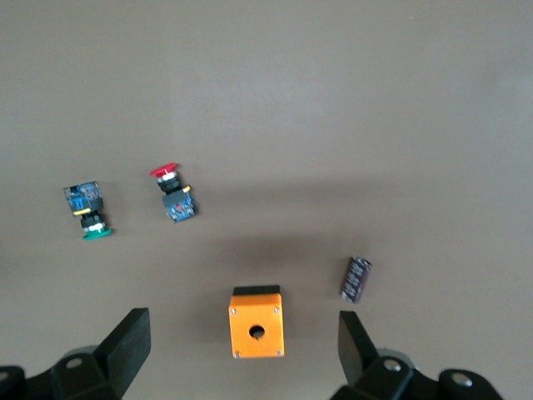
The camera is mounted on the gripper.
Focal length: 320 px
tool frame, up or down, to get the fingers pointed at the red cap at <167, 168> It's up.
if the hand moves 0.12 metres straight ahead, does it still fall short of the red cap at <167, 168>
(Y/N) Y
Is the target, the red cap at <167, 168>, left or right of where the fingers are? That's left.
